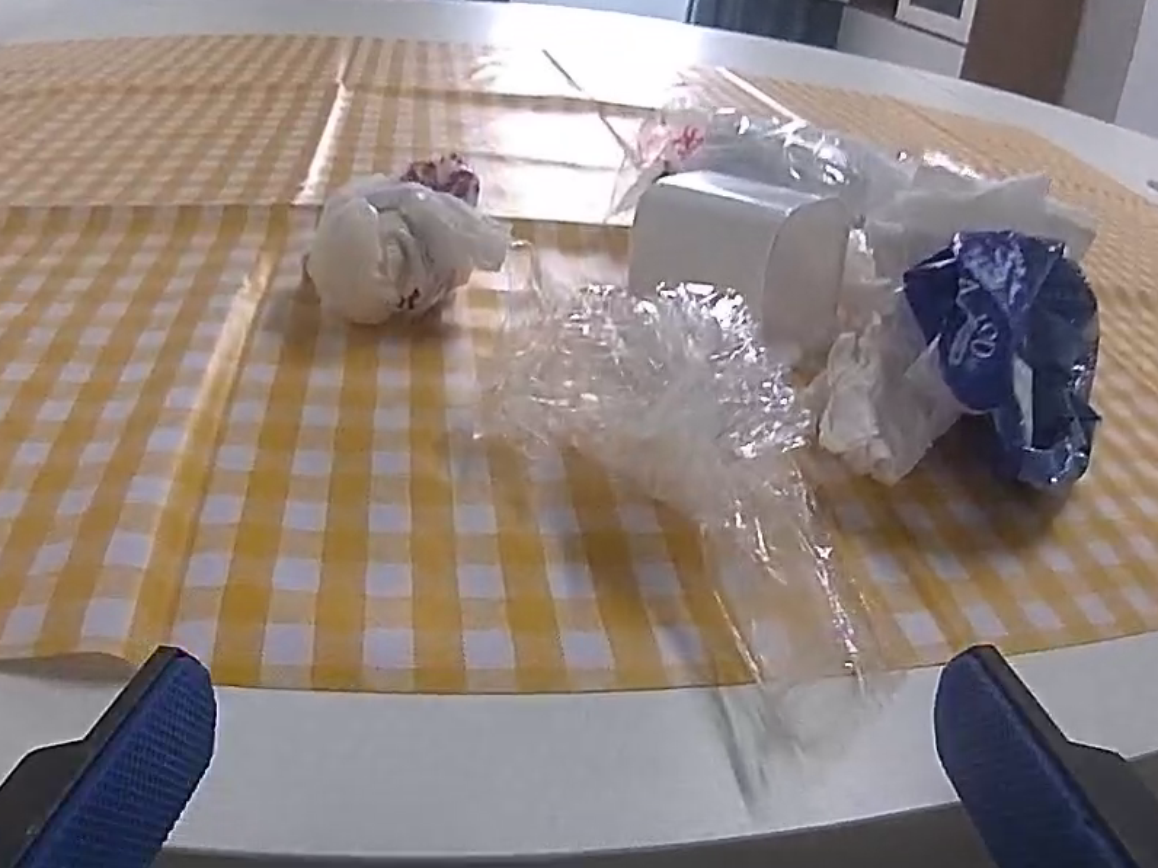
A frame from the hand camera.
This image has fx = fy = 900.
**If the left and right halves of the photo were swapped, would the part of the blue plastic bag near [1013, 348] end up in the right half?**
No.

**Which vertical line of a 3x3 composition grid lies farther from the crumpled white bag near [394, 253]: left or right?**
Right.

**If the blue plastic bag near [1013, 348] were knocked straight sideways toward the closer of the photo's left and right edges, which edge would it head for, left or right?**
Right.

